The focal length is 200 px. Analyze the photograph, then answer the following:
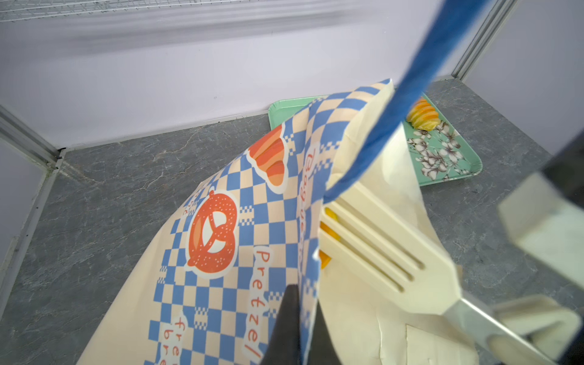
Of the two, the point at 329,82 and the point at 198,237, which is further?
the point at 329,82

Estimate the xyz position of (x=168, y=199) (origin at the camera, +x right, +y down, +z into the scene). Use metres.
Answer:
(-0.255, 0.036, 0.410)

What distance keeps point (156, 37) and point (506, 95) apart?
2.950 ft

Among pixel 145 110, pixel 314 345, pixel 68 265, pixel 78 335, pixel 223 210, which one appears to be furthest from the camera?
pixel 145 110

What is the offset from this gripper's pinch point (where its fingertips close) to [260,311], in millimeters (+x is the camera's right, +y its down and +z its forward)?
(-19, 18, 21)

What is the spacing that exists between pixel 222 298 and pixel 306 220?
9.3 cm

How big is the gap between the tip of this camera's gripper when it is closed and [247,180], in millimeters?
82

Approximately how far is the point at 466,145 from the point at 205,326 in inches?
23.68

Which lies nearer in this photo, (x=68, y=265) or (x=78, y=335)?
(x=78, y=335)

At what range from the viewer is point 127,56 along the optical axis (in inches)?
15.85

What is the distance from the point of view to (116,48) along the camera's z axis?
389mm

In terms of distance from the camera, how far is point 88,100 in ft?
1.427

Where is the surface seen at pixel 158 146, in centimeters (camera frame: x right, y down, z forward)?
(-32.2, -7.3, 48.2)

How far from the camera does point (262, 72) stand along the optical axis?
50.5 centimetres

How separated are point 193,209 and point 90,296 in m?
0.309

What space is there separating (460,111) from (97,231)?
2.923 ft

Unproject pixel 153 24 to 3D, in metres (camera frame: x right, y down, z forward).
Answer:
(-0.265, -0.271, 0.381)

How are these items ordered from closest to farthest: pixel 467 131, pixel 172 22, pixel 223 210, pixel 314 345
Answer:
pixel 314 345 < pixel 223 210 < pixel 172 22 < pixel 467 131

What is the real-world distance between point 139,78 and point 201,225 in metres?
0.443

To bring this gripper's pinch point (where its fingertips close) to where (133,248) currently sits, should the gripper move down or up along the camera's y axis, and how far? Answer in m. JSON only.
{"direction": "down", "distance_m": 0.061}

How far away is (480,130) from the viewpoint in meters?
0.536

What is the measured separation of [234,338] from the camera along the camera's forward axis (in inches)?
4.75

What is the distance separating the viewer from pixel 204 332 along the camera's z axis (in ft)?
0.443

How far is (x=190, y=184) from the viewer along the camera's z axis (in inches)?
16.88

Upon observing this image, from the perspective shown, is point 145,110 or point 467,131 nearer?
point 145,110

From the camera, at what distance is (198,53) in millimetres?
436

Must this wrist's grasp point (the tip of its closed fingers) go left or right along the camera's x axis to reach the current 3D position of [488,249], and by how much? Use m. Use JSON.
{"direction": "right", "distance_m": 0.348}
